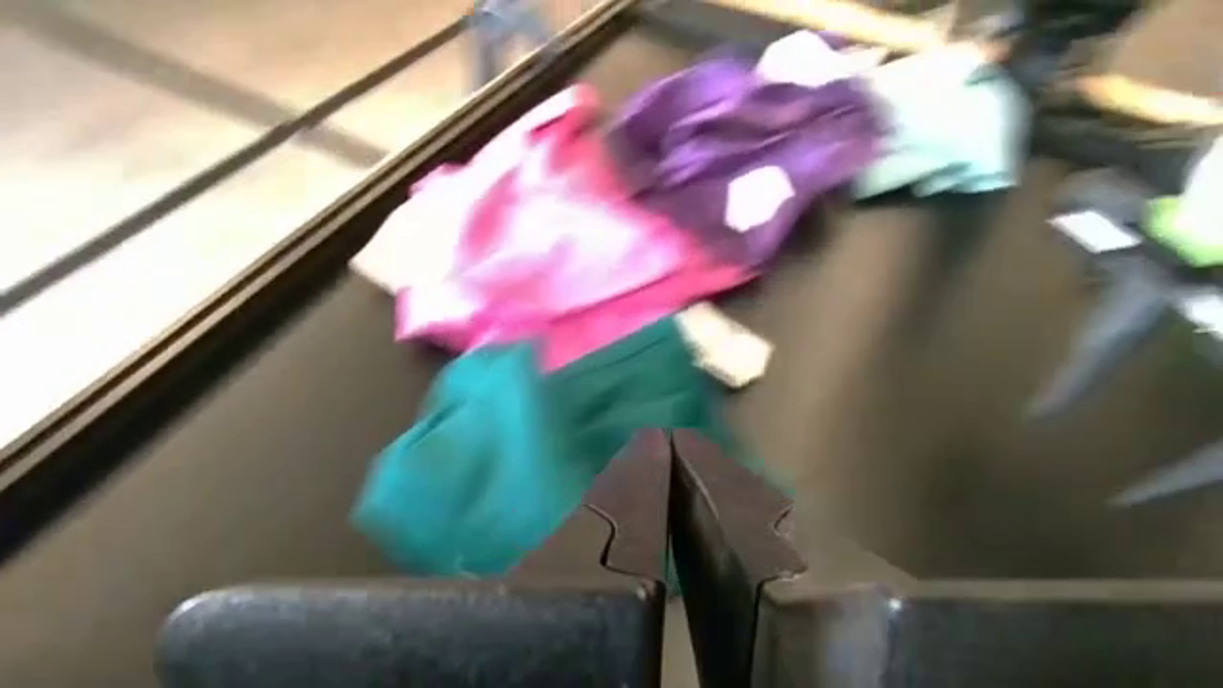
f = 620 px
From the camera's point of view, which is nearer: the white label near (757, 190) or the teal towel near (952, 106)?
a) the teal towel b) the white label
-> b
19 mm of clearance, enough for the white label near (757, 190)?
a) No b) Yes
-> a
